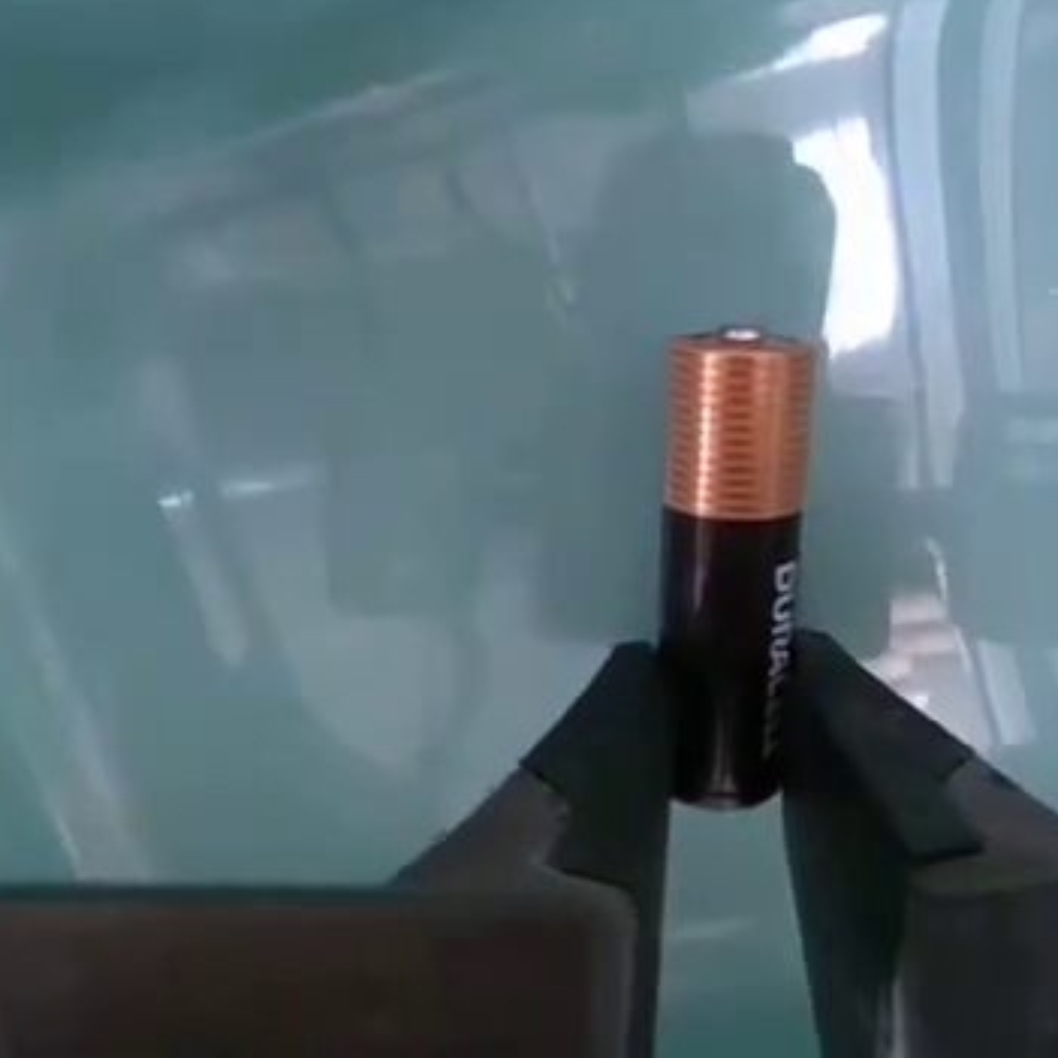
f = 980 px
### how long is the thing, the black-and-copper battery
Roughly is fine. Reply in plain English.
around 5 cm

### Does the black-and-copper battery fit in 3.1 cm of space side to side? (yes/no)
Yes

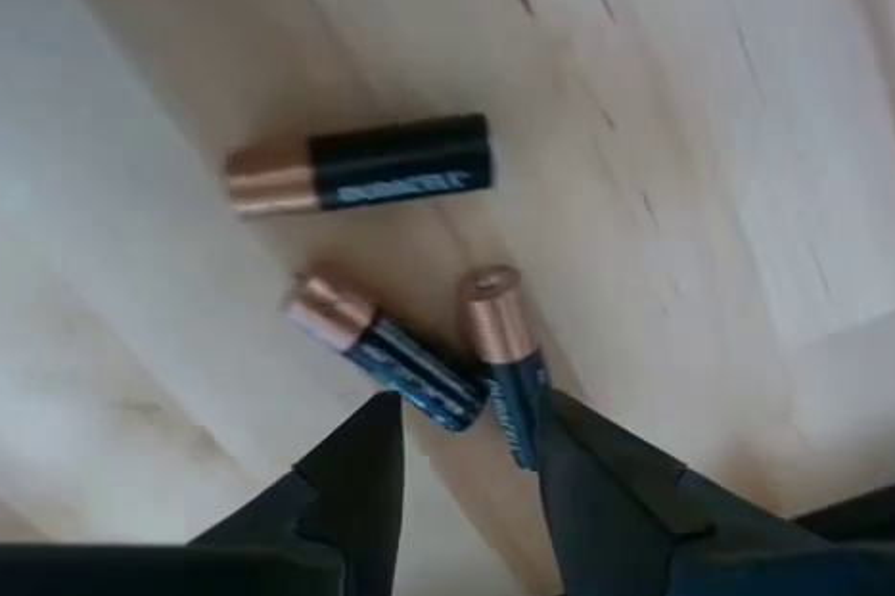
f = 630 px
### how long is the thing, the silver-and-black cylindrical battery at <332, 311>
Roughly is fine. Reply in plain English.
around 5 cm

### Does the silver-and-black cylindrical battery at <332, 311> fit in 2.7 cm of space side to side? (yes/no)
Yes

